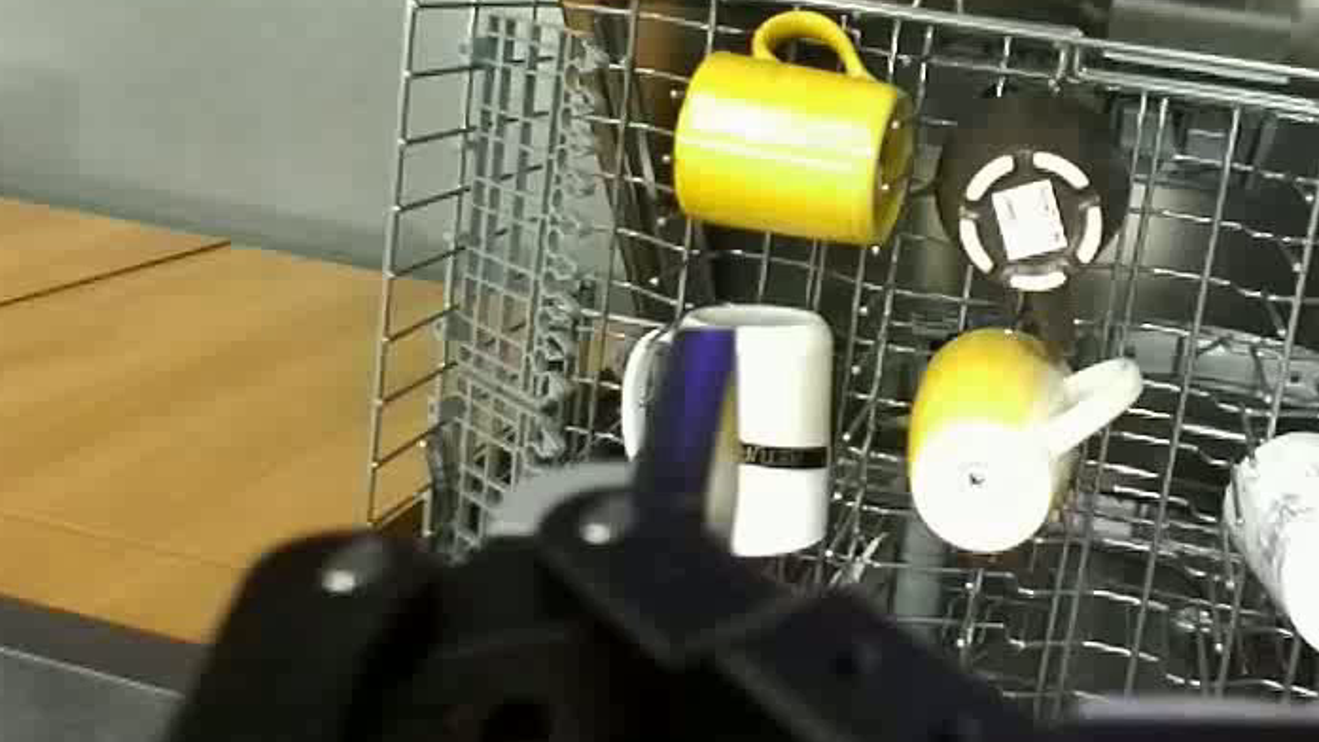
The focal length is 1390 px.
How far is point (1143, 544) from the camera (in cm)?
76.0
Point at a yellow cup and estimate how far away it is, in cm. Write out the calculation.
Location: (795, 137)
Opposite edges: (682, 106), (913, 139)
Size in pixels = sqrt((913 - 682)^2 + (139 - 106)^2) = 233 px
Actual size ≈ 11.5 cm
Distance = focal length * actual size / size in pixels = 1390 * 11.5 / 233 = 68.6 cm
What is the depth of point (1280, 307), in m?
0.736
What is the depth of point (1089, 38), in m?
0.678
